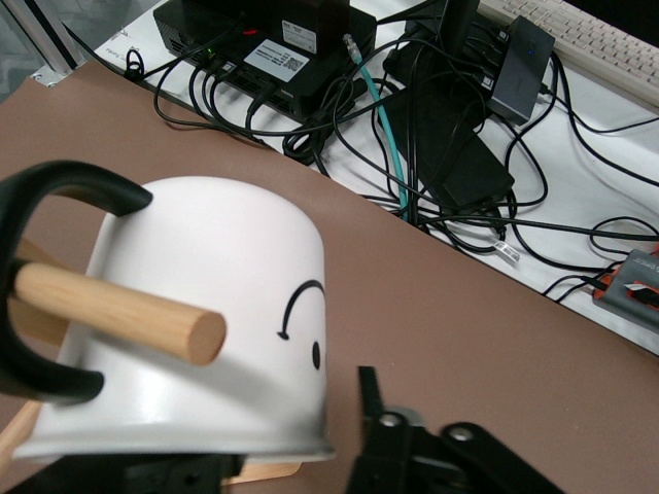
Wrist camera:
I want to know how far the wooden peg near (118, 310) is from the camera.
I'd estimate 2.8 inches.
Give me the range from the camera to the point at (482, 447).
Approximately 4.1 inches.
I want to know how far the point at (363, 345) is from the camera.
Somewhere near 15.8 inches.
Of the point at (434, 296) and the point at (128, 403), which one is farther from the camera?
The point at (434, 296) is the more distant one.
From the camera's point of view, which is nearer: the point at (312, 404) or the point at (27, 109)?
The point at (312, 404) is in front.
